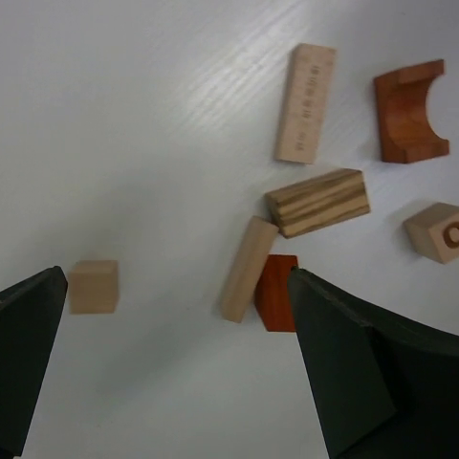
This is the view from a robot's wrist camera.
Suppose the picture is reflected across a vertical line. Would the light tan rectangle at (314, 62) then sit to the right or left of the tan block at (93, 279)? Left
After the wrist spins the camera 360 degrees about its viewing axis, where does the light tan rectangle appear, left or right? Right
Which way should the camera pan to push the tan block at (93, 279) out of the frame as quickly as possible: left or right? Right
